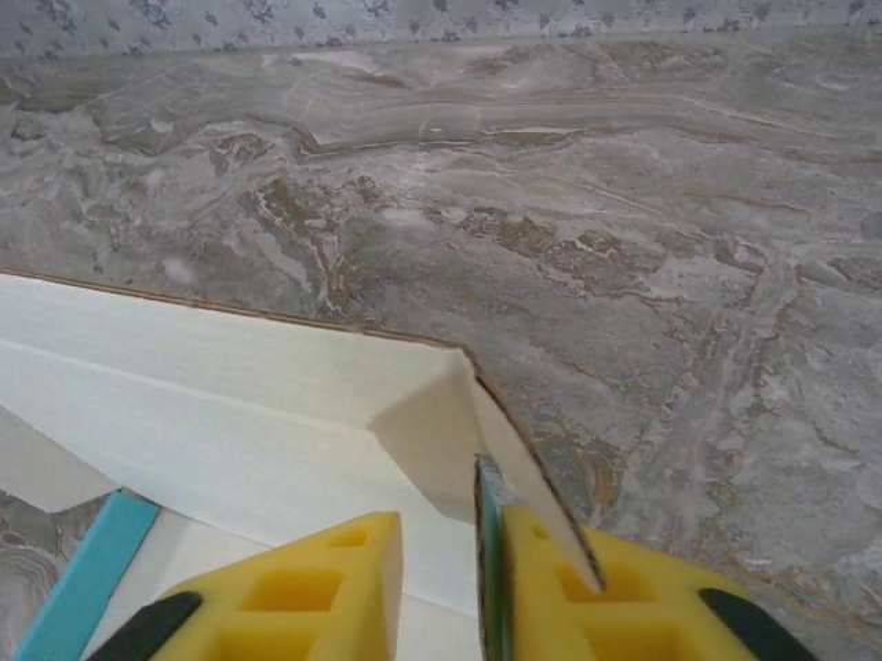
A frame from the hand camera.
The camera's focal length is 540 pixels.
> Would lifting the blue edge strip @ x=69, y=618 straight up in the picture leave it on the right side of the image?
no
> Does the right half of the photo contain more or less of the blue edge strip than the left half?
less
